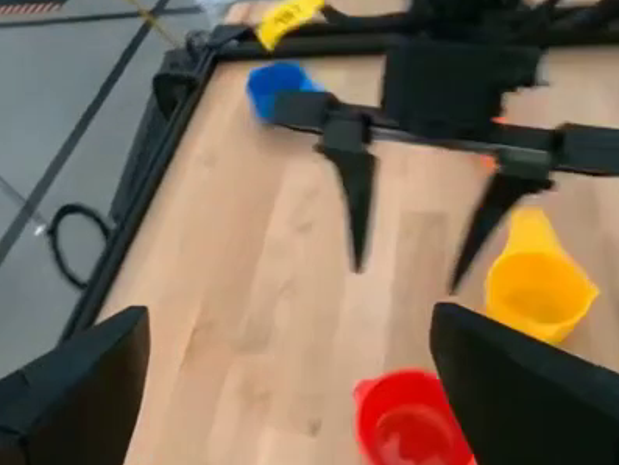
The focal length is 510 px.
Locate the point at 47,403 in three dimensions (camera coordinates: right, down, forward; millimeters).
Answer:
(-33, 21, 59)

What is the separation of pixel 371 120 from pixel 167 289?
338mm

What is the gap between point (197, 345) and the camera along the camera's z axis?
19.25 inches

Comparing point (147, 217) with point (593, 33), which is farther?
point (593, 33)

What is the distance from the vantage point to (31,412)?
0.057 m

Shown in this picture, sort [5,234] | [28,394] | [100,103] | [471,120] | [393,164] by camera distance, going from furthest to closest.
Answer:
[100,103], [5,234], [393,164], [471,120], [28,394]

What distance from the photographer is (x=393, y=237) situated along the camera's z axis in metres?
0.540

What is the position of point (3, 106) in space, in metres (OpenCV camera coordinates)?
(-1.607, -0.663, 2.489)

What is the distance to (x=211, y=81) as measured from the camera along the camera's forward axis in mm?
768

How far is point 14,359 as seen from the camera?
5.101ft

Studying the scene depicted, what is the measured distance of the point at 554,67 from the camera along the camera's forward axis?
67.5 centimetres

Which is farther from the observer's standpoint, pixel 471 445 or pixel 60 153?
pixel 60 153

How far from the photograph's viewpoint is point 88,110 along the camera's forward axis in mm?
2360

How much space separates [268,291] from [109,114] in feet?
6.906

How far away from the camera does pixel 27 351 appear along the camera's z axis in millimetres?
1570

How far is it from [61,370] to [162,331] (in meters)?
0.457

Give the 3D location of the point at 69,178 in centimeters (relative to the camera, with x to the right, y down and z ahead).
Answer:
(-103.4, -23.2, 207.0)

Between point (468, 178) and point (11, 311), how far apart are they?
169.3 centimetres

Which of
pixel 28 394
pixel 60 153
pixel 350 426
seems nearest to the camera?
pixel 28 394

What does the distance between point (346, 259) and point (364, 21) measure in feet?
1.385

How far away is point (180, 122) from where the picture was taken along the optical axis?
2.278ft

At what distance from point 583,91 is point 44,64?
2835mm

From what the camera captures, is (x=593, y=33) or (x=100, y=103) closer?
(x=593, y=33)
